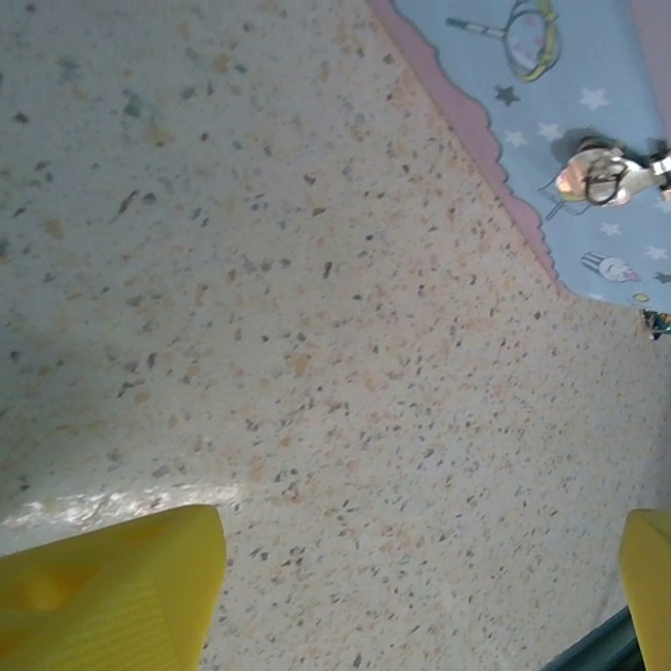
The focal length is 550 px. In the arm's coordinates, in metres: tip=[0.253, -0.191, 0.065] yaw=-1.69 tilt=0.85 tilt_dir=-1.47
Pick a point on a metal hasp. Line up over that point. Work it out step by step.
Metal hasp: pixel (601, 178)
Where the gripper would land: (250, 432)
Gap right in the picture ~ 0.077 m
Gap up in the picture ~ 0.058 m
Picture right, in the arm's axes = (cos(yaw), sin(yaw)) = (cos(-1.69), sin(-1.69)) = (-0.119, -0.993)
Picture up, in the arm's axes = (-sin(yaw), cos(yaw)) = (0.993, -0.119)
Move = gap right * picture right + gap up * picture up = 0.077 * (-0.119, -0.993) + 0.058 * (0.993, -0.119) = (0.048, -0.083) m
New position = tip + move = (0.253, -0.191) + (0.048, -0.083) = (0.301, -0.274) m
Length of the move = sqrt(0.048**2 + (-0.083)**2) = 0.096 m
Lined up already (within 0.02 m)? 0.096 >= 0.02, so no
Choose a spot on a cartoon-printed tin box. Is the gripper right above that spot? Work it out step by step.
Cartoon-printed tin box: pixel (540, 83)
Where the gripper would land: (250, 432)
Gap right in the picture ~ 0.058 m
Gap up in the picture ~ 0.077 m
Picture right, in the arm's axes = (cos(yaw), sin(yaw)) = (cos(-1.69), sin(-1.69)) = (-0.119, -0.993)
Picture up, in the arm's axes = (-sin(yaw), cos(yaw)) = (0.993, -0.119)
Move = gap right * picture right + gap up * picture up = 0.058 * (-0.119, -0.993) + 0.077 * (0.993, -0.119) = (0.070, -0.067) m
New position = tip + move = (0.253, -0.191) + (0.070, -0.067) = (0.323, -0.258) m
Length of the move = sqrt(0.070**2 + (-0.067)**2) = 0.097 m
Lined up (within 0.02 m)? 0.097 >= 0.02, so no
